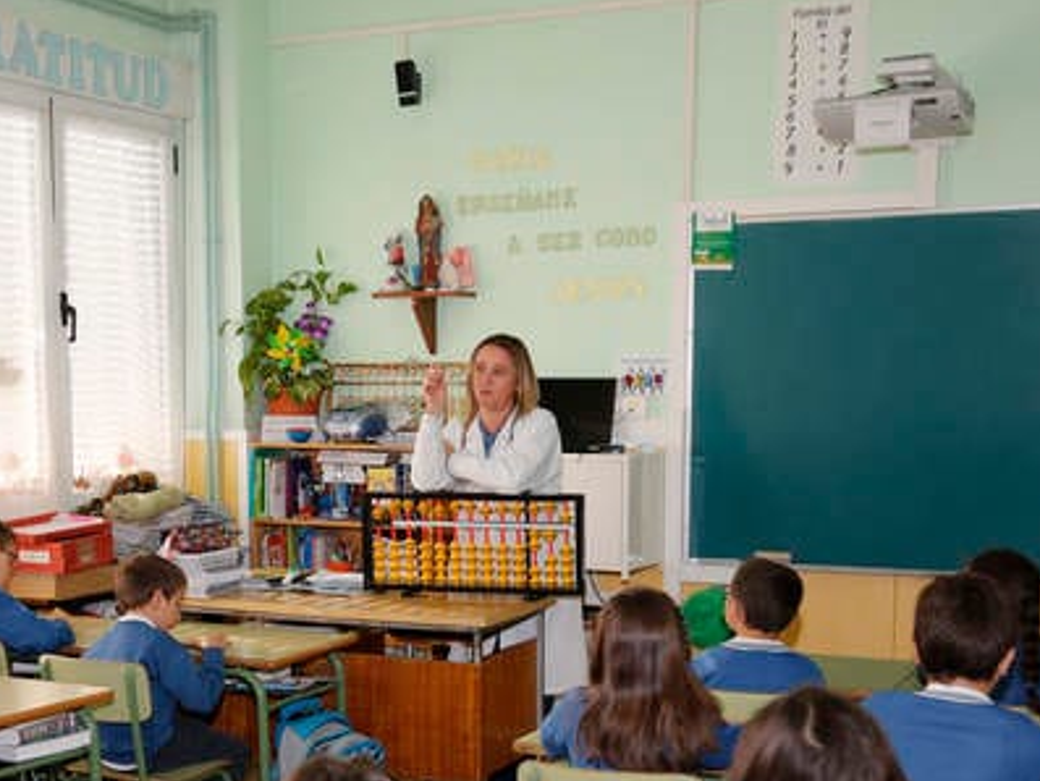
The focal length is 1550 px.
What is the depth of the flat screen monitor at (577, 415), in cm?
654.7
